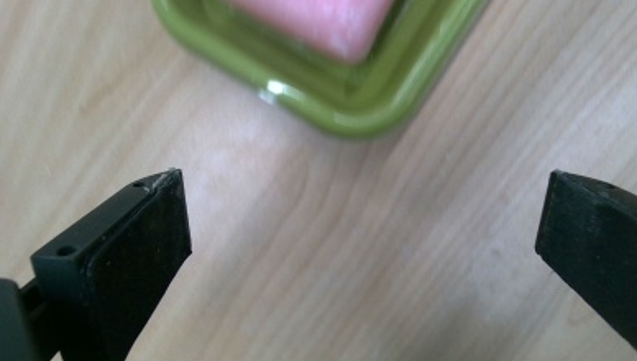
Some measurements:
Note to self: check how much farther the point at column 559, row 45 is from the camera than the point at column 87, row 223. Use cm. Roughly is fine. Answer in JSON.

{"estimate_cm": 7}

How far does the camera sit from the pink soap at column 322, row 9? Use cm. Roughly is fine. Answer in JSON.

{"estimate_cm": 10}

Depth reading at the point at column 498, row 146? Use cm. Roughly is fine. Answer in JSON.

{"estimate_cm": 14}

What's the straight distance from the pink soap at column 322, row 9 over to the point at column 498, row 146? Use cm. Roughly is fine. Answer in JSON.

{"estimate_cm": 9}

